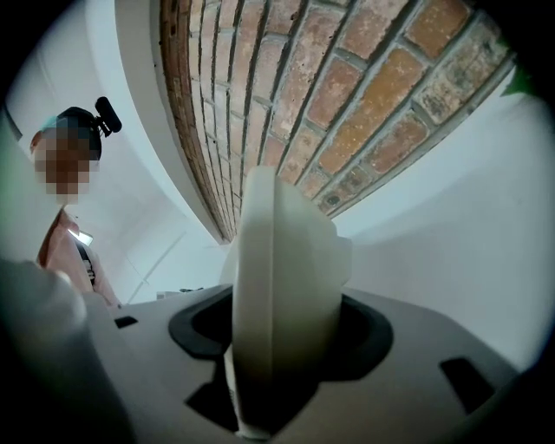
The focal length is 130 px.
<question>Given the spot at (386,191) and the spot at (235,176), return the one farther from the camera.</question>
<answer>The spot at (235,176)</answer>
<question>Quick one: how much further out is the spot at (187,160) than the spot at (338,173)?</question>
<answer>380 millimeters</answer>
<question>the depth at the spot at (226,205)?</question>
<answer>745 millimeters</answer>
